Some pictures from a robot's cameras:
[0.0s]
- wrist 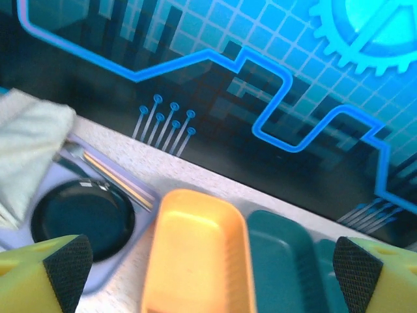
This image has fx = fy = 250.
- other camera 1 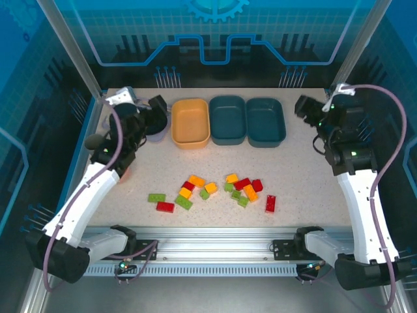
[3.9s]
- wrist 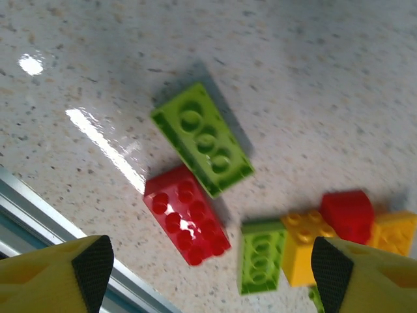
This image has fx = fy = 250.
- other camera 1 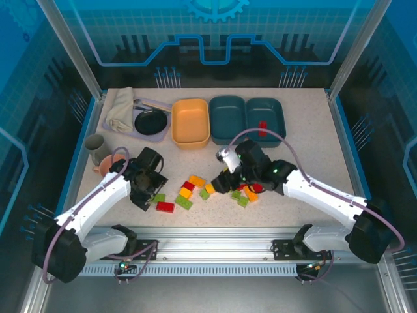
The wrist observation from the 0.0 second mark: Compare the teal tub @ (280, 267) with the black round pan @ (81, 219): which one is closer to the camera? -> the black round pan
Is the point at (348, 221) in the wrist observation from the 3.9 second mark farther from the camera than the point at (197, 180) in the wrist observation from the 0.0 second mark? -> no
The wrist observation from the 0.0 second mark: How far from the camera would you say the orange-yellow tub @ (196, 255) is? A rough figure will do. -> 18 in
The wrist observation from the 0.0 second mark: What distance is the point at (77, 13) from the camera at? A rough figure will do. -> 17 in
